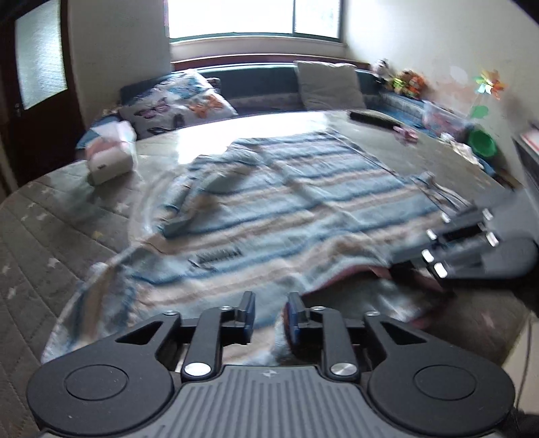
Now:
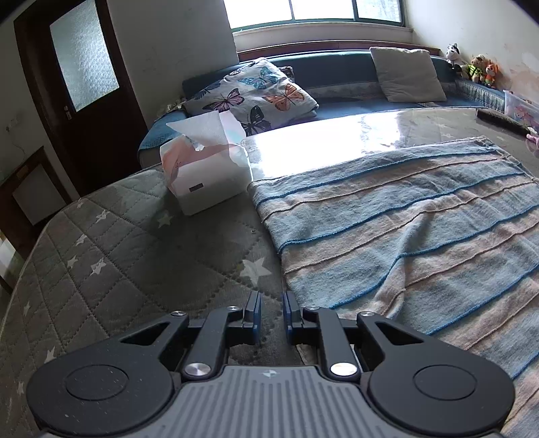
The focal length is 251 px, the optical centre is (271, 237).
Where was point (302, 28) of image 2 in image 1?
[238, 41]
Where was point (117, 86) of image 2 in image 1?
[65, 87]
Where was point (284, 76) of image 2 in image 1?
[208, 87]
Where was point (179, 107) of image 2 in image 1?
[114, 112]
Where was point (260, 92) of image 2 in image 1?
[185, 101]
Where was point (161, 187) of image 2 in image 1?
[86, 170]
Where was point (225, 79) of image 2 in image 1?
[156, 88]
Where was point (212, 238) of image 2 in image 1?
[106, 195]
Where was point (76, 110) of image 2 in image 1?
[25, 108]
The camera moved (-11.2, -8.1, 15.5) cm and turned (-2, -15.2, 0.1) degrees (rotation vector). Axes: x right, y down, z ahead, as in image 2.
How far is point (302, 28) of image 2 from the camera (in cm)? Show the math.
Same point in image 1: (238, 41)
Lens distortion: too large to triangulate
Depth ≈ 171.1 cm
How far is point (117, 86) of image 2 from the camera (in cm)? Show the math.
Same point in image 1: (65, 87)
Lens distortion: too large to triangulate
Depth ≈ 143.4 cm
